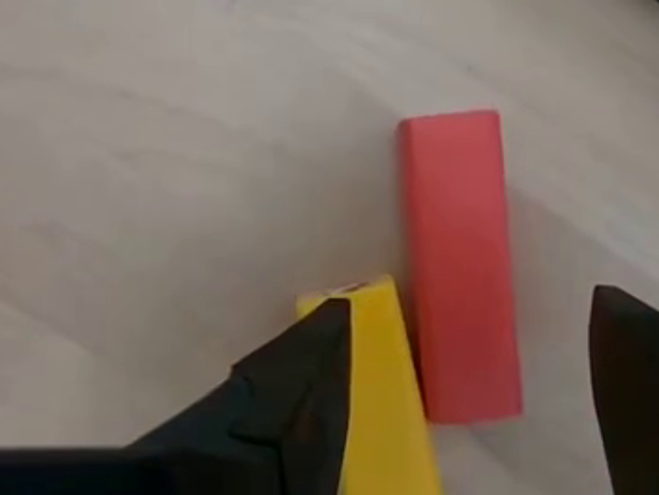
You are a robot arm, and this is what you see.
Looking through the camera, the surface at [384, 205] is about 0.154 metres away.
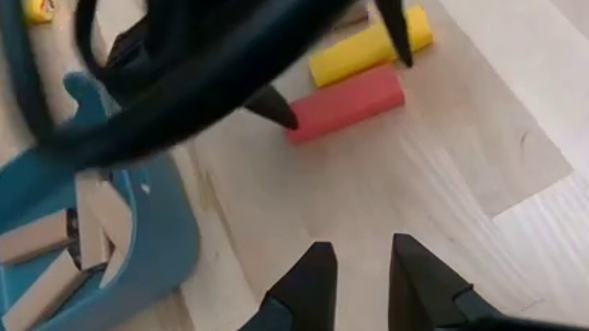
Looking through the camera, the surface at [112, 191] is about 0.308 metres away.
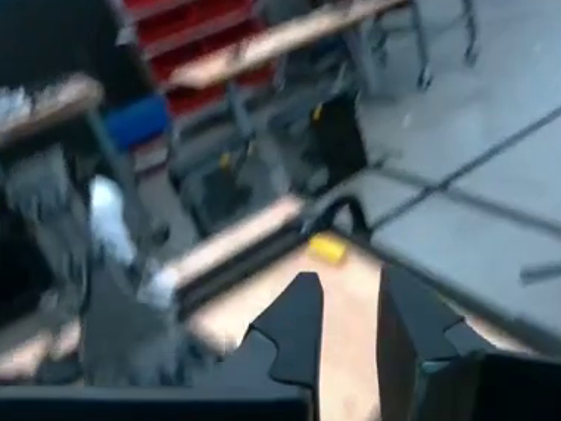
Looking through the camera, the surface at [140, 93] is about 4.235 metres away.
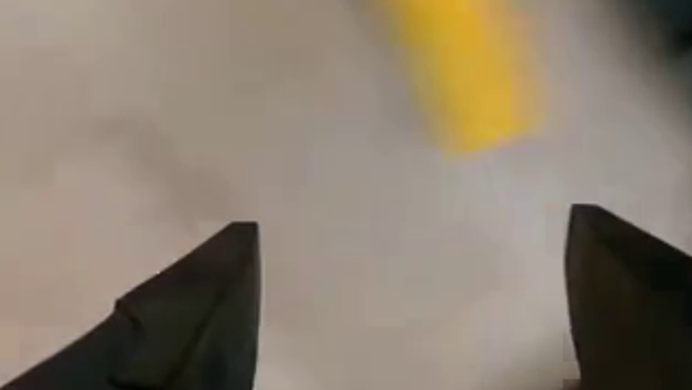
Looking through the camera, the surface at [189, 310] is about 0.078 metres away.
